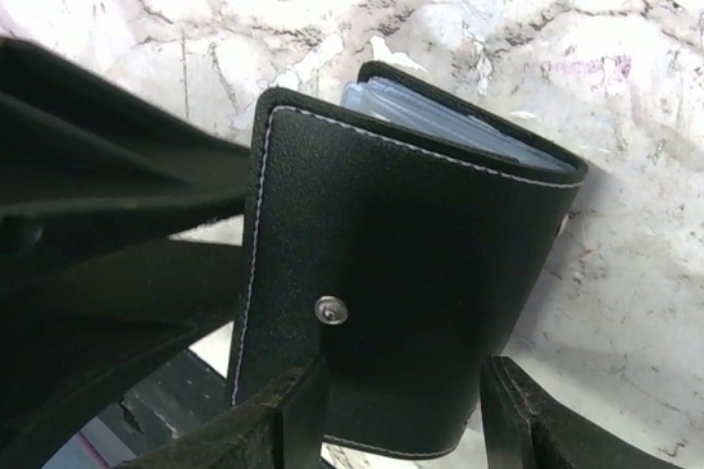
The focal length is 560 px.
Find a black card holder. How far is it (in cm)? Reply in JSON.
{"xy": [402, 223], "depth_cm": 12.9}
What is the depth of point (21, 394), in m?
0.13
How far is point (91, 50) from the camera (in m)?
0.24
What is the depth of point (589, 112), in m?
0.14
